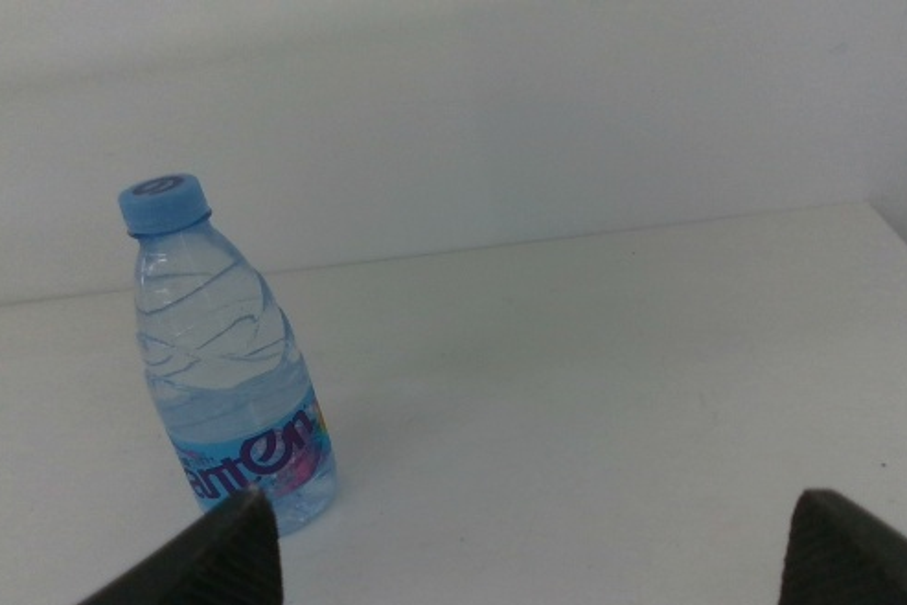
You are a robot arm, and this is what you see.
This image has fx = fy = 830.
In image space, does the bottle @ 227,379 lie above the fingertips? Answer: Yes.
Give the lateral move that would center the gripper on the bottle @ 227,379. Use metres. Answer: The side-to-side move that centers the gripper on the bottle @ 227,379 is 0.113 metres to the left.
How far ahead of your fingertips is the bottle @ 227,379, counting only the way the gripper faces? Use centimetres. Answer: For the fingertips to be even with the bottle @ 227,379, the arm must advance 21.2 centimetres.
